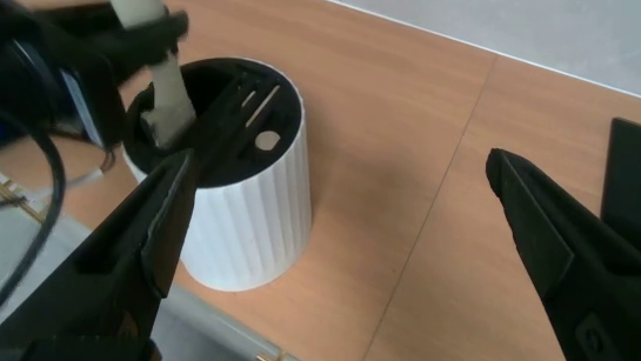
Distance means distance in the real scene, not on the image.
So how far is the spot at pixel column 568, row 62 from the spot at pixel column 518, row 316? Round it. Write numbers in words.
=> Forty-seven centimetres.
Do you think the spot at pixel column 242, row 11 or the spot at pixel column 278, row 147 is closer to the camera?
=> The spot at pixel column 278, row 147.
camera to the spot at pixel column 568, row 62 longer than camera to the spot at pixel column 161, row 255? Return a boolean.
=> True
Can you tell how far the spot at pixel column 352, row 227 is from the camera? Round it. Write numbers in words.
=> Forty-eight centimetres.
